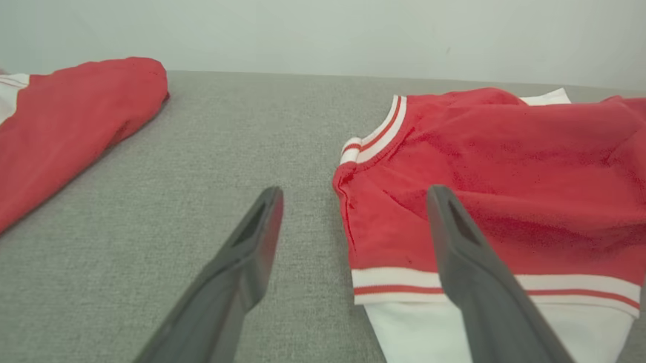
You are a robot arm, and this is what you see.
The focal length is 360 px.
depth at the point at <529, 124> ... 22.3 cm
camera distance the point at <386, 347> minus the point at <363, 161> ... -8.7 cm
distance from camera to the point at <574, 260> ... 18.7 cm
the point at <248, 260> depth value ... 8.3 cm
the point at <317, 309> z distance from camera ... 18.2 cm
